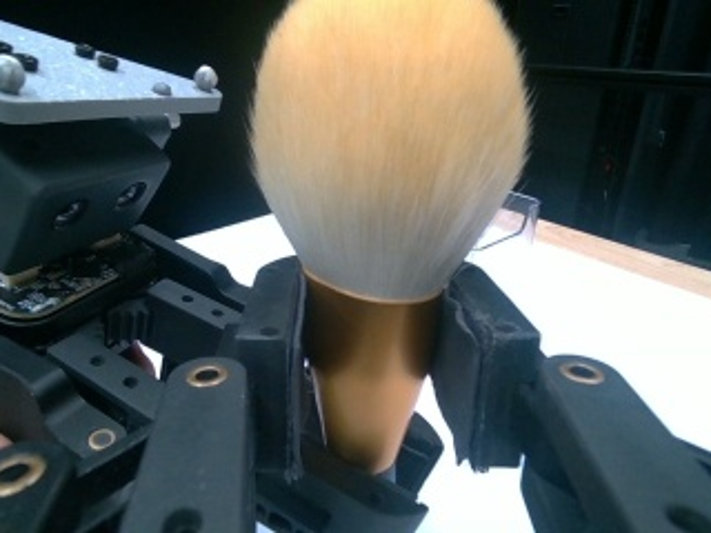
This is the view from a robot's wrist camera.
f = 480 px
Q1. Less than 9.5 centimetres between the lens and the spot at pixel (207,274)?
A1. Nope

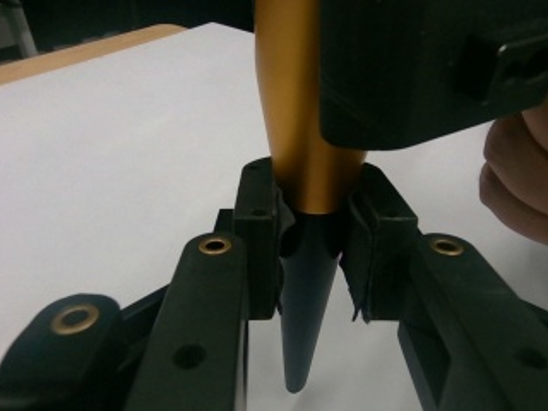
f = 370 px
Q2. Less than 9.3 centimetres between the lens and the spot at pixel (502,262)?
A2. Nope

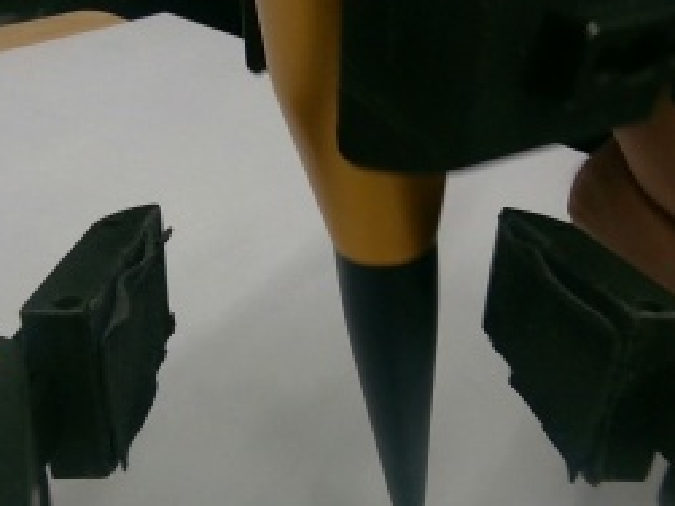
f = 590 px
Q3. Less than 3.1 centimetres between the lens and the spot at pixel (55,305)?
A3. Nope

